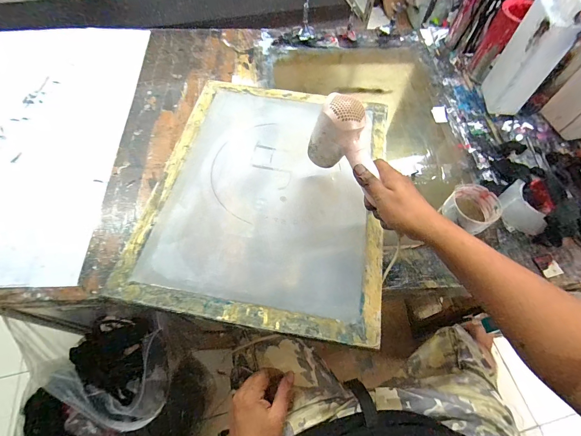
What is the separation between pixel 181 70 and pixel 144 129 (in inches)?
8.48

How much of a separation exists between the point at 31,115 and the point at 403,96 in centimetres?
85.4

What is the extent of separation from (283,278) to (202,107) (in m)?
0.420

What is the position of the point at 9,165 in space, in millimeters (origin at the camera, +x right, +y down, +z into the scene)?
(-559, -105, 595)

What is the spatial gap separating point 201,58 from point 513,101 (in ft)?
2.450

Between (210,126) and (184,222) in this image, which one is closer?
(184,222)

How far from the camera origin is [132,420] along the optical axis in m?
0.550

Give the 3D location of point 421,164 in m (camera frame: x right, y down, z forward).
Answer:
(0.270, -0.110, 0.616)

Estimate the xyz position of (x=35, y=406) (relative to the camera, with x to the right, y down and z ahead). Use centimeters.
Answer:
(-77.0, 57.1, 90.3)

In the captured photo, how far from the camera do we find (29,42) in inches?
32.01

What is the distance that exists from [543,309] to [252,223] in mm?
399

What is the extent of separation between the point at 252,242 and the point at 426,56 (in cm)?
70.5

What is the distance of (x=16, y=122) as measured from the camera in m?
0.649

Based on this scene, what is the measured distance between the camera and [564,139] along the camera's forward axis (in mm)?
636

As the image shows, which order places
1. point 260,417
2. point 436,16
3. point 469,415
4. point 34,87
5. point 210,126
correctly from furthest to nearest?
point 436,16 > point 34,87 > point 210,126 > point 469,415 > point 260,417

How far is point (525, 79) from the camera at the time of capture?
59.4cm

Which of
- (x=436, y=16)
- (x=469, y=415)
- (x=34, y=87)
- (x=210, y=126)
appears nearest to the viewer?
(x=469, y=415)

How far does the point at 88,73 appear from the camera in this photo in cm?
74.5

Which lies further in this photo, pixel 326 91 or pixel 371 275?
pixel 326 91

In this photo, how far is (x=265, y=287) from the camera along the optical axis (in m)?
0.462

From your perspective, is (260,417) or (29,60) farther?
(29,60)

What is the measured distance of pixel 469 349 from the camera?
2.164 ft

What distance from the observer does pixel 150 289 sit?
17.68 inches
